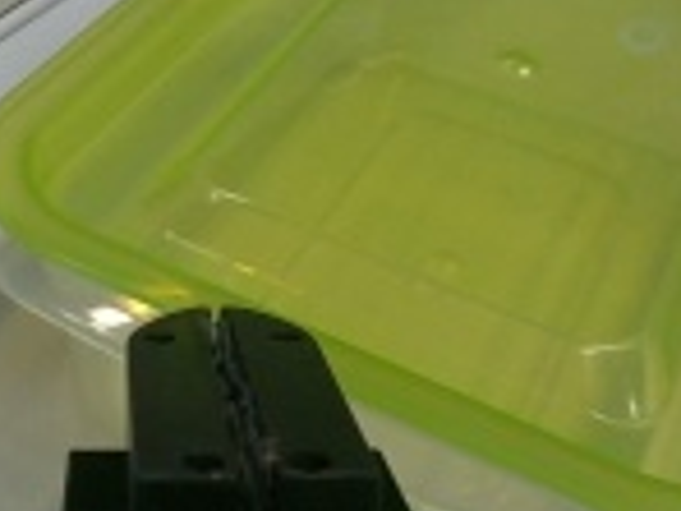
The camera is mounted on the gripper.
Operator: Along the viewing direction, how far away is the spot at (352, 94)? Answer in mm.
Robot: About 214 millimetres.
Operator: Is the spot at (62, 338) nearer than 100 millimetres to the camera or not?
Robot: no
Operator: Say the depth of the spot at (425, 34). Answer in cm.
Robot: Estimated at 21.9 centimetres.
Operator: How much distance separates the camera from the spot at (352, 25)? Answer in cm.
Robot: Maybe 21.5 centimetres.
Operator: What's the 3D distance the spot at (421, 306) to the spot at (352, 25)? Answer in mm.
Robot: Roughly 66 millimetres in a straight line.
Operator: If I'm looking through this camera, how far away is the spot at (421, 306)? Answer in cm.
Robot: Approximately 18.3 centimetres.
